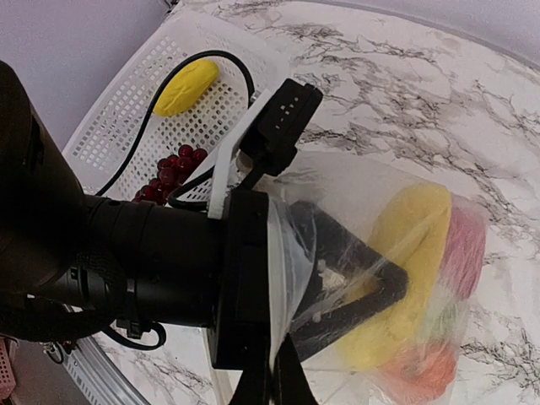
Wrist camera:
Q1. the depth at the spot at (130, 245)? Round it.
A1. around 11 centimetres

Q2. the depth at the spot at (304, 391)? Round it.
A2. around 6 centimetres

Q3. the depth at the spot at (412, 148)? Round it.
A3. around 31 centimetres

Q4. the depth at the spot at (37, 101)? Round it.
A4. around 48 centimetres

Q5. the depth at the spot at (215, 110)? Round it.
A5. around 42 centimetres

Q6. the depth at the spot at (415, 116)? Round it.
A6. around 31 centimetres

